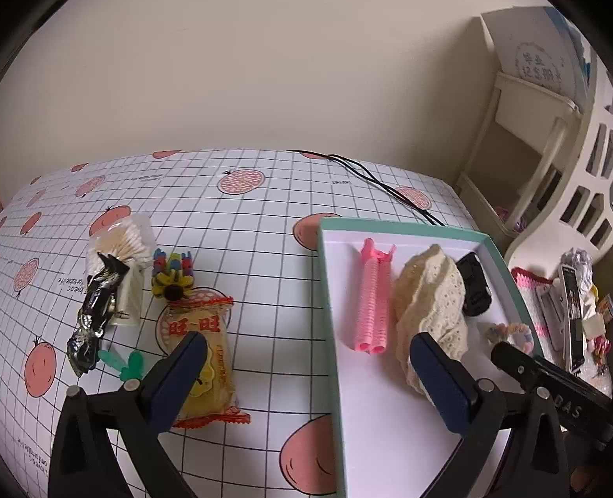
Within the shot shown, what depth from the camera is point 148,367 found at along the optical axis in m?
0.141

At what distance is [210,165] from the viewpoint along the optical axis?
1.164ft

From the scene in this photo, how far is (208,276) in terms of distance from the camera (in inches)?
8.22

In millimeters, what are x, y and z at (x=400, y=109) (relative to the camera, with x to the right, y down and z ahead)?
(185, -280, 395)

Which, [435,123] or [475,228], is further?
[435,123]

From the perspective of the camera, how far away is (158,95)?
1.183 feet

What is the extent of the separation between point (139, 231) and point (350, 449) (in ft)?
0.918

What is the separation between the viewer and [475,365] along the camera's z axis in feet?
0.537

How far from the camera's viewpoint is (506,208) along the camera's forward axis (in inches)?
16.82

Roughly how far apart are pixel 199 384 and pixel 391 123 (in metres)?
0.510

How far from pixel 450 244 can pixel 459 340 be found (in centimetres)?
17.1

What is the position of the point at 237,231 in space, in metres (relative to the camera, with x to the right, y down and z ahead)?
(-0.075, -0.019, 0.253)

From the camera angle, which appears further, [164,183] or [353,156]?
[353,156]

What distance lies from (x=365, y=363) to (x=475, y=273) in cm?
15.1

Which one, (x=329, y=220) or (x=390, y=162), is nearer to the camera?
(x=329, y=220)

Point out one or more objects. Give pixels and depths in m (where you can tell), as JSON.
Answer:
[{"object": "green clip", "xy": [135, 367], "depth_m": 0.131}, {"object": "yellow snack packet", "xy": [220, 355], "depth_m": 0.141}, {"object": "pink hair roller", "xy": [373, 305], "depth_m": 0.176}, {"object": "cream lace cloth", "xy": [430, 305]}, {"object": "flower clip", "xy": [171, 274], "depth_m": 0.165}, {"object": "teal-rimmed tray", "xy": [330, 294]}]

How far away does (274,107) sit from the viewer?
40.9 centimetres

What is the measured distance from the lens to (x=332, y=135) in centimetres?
44.9
